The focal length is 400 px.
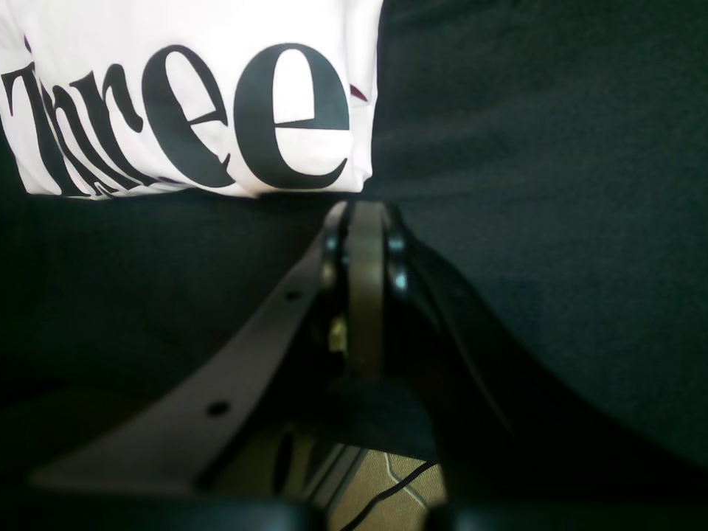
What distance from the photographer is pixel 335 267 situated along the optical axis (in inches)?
3.66

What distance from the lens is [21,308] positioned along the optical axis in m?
0.293

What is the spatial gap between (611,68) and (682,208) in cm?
5.6

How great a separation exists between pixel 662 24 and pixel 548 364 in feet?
0.425

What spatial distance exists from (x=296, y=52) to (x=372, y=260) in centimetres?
11.2

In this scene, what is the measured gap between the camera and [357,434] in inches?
7.92

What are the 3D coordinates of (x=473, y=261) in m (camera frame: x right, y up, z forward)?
(0.051, 0.002, 0.168)

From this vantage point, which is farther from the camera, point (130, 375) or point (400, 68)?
point (130, 375)

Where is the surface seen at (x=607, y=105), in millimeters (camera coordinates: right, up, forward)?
(91, 57, 140)

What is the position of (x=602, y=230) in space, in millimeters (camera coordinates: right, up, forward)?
(94, 13, 148)

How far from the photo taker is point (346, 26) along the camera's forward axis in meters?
0.160

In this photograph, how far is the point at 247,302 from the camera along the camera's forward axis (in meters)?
0.218

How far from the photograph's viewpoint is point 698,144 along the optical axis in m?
0.132

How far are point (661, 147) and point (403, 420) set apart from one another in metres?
0.155

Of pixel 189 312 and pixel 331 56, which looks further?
pixel 189 312

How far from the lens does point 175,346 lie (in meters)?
0.245

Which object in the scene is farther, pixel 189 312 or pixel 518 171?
pixel 189 312

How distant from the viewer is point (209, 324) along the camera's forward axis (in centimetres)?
23.2

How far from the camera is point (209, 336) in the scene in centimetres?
23.3

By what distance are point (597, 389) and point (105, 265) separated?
271 mm

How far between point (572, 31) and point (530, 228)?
0.234 feet
